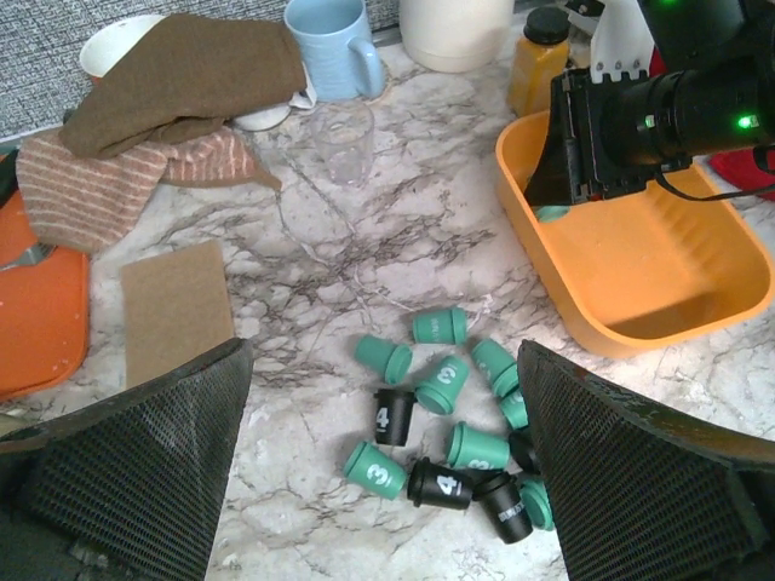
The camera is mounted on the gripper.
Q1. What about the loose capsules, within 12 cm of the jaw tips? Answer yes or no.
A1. no

